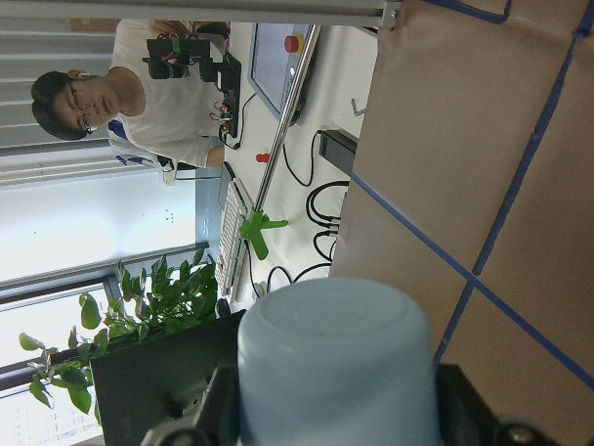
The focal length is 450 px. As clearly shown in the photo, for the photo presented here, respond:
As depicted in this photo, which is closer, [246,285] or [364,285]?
[364,285]

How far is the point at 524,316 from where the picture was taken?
1.451 ft

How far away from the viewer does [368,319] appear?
4.93 inches

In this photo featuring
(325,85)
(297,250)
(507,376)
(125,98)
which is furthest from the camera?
(125,98)

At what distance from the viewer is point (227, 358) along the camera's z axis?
101.9 centimetres

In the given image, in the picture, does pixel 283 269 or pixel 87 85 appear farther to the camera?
pixel 87 85

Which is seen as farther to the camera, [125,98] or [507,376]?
[125,98]

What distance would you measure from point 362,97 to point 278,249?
49.1 centimetres

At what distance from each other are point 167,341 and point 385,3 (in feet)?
2.345

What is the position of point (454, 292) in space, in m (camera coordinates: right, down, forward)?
(0.181, 0.080, 0.519)

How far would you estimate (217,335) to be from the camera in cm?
96.2

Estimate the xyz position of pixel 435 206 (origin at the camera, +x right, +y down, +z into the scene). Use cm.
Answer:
(15.9, -1.9, 52.1)

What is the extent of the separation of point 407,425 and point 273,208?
0.981 metres

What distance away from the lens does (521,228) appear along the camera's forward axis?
428 millimetres

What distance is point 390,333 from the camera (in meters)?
0.118

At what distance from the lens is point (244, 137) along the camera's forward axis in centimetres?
116.0

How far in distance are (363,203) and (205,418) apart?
1.768 ft

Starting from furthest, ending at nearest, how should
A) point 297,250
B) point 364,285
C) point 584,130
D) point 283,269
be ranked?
point 283,269, point 297,250, point 584,130, point 364,285

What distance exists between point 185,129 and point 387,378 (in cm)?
150.2

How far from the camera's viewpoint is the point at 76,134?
1.333 meters

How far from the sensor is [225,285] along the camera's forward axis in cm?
143.3

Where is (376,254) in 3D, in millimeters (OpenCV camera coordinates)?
(112, 45, 636)

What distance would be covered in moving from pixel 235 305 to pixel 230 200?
1.272 feet
